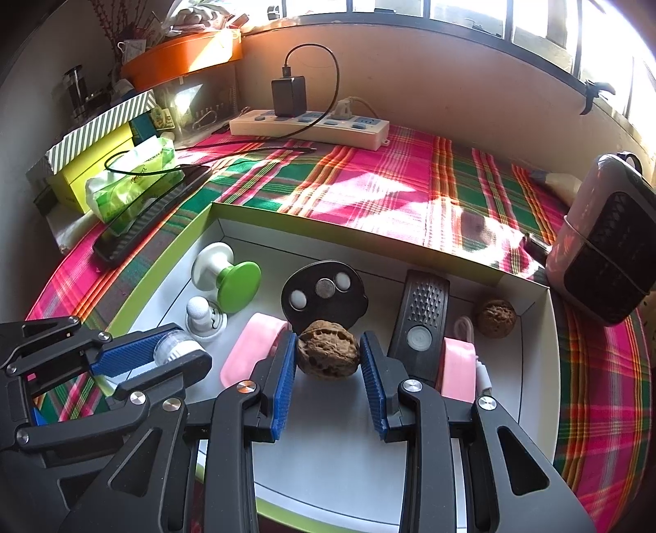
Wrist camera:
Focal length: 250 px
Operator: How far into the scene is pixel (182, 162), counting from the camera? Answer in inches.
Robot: It's about 12.1 inches away.
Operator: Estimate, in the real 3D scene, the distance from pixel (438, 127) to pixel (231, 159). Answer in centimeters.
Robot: I get 34.6 centimeters.
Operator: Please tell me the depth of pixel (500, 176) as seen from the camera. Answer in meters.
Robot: Close to 0.280 meters.
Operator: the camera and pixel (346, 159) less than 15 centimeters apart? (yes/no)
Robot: No.
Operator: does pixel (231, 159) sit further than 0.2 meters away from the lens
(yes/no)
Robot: Yes.
